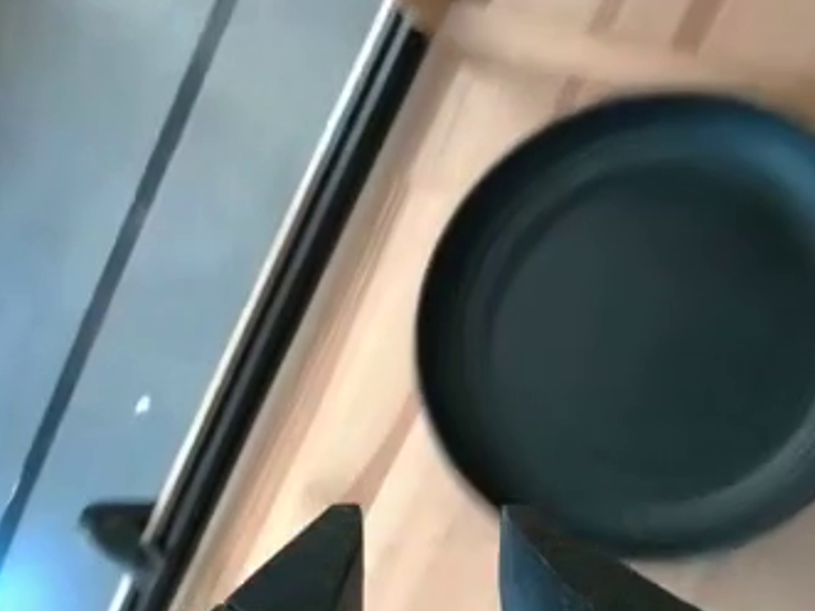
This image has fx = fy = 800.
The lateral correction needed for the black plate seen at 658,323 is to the right.
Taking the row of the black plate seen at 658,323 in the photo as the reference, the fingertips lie below it.
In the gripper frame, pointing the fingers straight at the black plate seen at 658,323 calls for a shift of 4 inches right and 1 inch down.
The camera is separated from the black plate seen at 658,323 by 13 inches.
